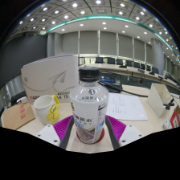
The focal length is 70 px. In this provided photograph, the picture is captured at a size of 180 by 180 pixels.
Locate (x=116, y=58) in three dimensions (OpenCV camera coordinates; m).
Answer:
(1.789, -2.186, 4.317)

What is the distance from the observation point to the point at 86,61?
4538mm

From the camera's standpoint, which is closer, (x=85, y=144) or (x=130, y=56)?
(x=85, y=144)

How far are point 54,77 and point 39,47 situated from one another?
417.8 centimetres

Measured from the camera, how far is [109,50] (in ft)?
13.522

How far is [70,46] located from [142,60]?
18.562ft

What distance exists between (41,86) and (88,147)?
31.0 cm

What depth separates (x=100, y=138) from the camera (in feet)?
0.559

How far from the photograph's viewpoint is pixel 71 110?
0.953 feet

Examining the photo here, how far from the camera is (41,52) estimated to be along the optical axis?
9.219ft

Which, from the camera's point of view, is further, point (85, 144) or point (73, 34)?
point (73, 34)

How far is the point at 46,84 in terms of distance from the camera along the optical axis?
27.2 centimetres

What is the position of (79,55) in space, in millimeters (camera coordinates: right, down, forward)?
(-717, -2311, 4382)

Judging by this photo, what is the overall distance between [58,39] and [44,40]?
1.054 meters

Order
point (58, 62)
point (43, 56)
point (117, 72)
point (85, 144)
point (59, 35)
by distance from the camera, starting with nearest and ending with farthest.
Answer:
point (85, 144) → point (58, 62) → point (117, 72) → point (43, 56) → point (59, 35)

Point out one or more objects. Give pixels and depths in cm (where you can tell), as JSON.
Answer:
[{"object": "pale table", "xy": [153, 129]}, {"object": "clear plastic water bottle", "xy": [88, 100]}, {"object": "white folded board", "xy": [48, 79], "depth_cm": 26.3}, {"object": "white cup", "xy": [43, 108], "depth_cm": 16.8}]

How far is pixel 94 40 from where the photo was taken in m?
3.866

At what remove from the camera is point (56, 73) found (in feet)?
0.858
